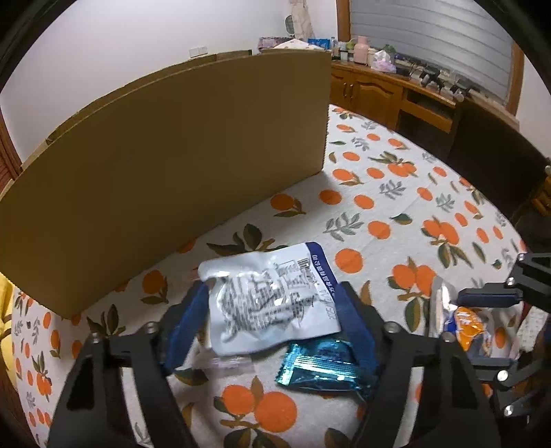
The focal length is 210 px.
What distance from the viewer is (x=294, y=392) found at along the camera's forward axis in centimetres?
9.2

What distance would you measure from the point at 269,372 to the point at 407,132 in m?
1.520

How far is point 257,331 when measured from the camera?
0.104 m

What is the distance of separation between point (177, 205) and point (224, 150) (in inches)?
1.89

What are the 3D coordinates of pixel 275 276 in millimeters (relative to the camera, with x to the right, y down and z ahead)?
(1, 28, 125)

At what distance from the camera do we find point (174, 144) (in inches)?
4.01

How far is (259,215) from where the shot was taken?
6.97 inches

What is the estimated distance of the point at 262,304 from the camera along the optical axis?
0.112m

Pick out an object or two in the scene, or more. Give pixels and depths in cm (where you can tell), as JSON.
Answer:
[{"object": "silver pouch", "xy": [271, 303], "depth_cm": 11.2}, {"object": "small teal packet", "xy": [320, 365], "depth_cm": 9.0}, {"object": "clear wrapper", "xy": [229, 361]}, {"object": "open cardboard box", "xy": [165, 179], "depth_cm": 11.3}]

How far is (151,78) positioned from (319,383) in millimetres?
377

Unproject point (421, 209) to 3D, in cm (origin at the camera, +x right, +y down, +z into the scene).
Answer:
(14.5, -1.9, 17.0)

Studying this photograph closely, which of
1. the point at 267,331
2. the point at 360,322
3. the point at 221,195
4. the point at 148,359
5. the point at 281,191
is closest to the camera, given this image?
the point at 148,359

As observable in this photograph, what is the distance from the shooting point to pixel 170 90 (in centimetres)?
7.9

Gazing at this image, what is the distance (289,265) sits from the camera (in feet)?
0.436

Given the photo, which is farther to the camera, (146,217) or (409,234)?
(409,234)

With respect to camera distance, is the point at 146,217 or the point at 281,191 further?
the point at 281,191

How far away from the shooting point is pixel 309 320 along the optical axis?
0.356 feet

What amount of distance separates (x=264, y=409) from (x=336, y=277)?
9.7 cm
